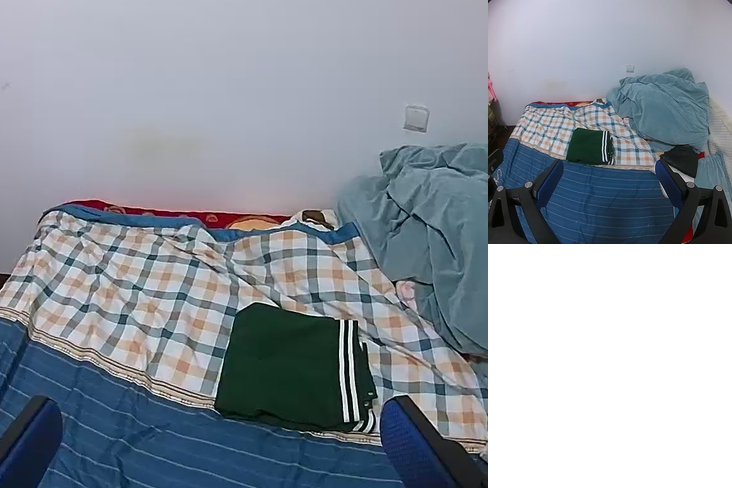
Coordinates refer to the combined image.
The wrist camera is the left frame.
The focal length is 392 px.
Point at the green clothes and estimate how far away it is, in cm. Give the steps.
Location: (296, 365)
Opposite edges: (223, 356), (374, 384)
Apparent size = sqrt((374 - 223)^2 + (384 - 356)^2) = 154 px
True size ≈ 31.4 cm
Depth = focal length * true size / apparent size = 392 * 31.4 / 154 = 79.9 cm
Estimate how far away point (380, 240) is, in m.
0.96
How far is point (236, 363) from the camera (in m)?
0.79
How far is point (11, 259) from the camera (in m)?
1.66
